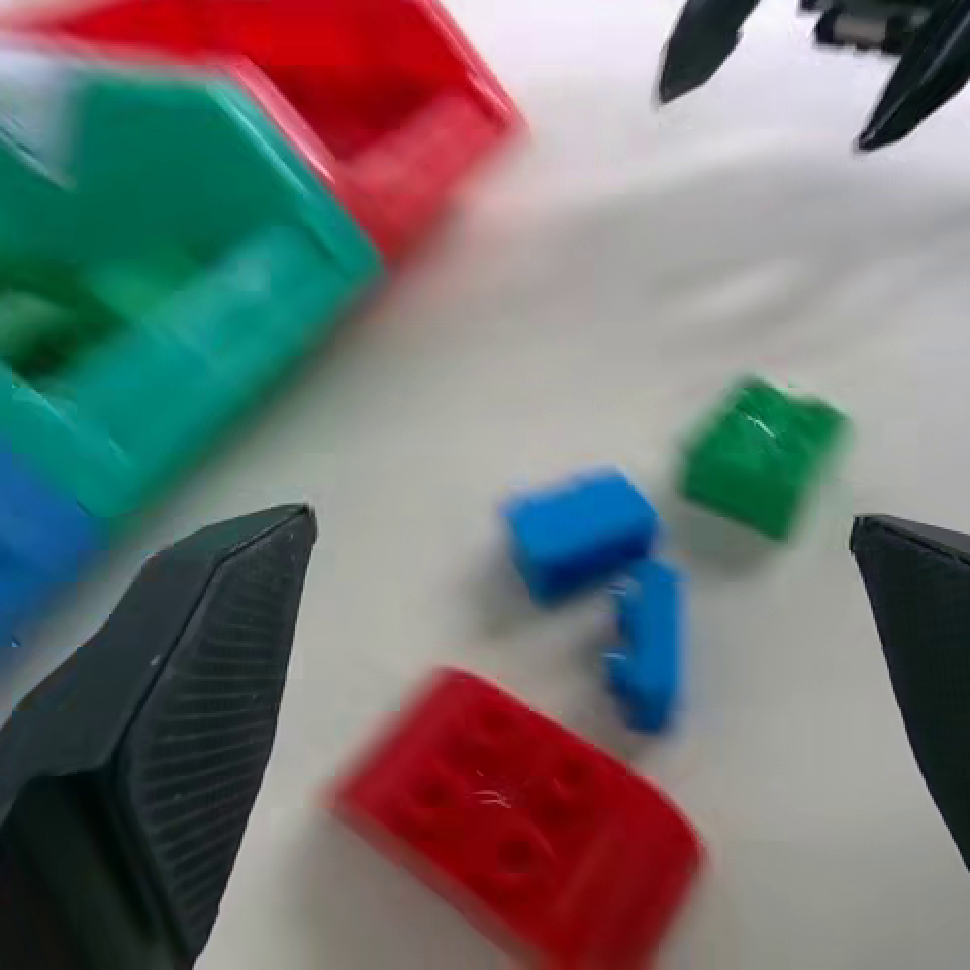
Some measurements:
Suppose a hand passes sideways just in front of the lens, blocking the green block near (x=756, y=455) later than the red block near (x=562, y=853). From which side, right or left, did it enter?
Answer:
Left
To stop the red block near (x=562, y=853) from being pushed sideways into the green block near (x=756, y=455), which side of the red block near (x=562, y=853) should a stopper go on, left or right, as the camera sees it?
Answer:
Right
